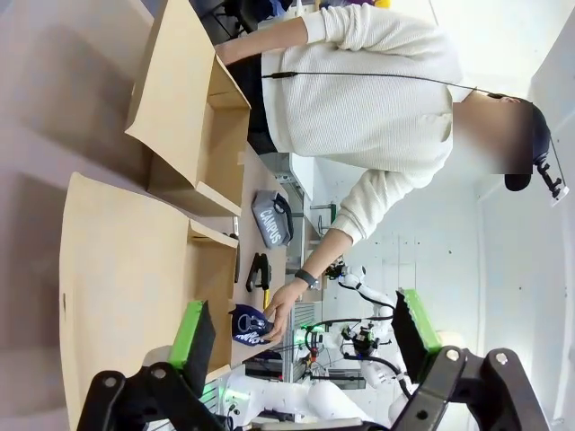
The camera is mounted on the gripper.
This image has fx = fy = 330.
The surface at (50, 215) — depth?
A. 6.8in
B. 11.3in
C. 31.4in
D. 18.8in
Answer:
B.
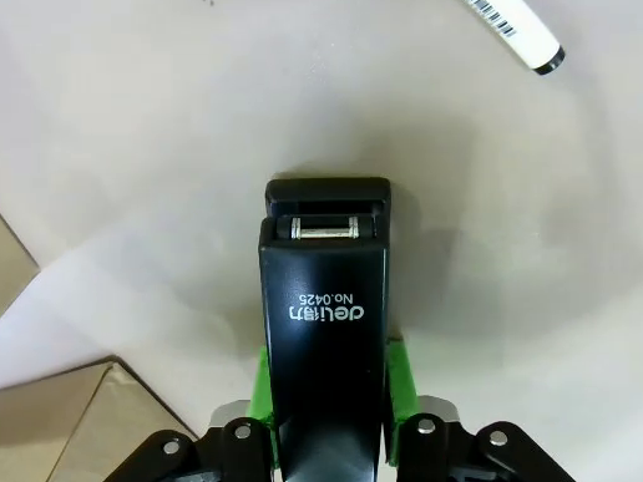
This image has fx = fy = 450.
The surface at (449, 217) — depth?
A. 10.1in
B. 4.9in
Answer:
B.
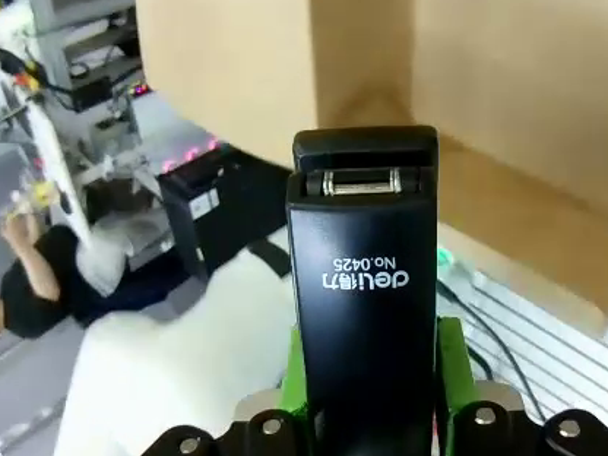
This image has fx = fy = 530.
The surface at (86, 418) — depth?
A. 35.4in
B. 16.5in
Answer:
B.
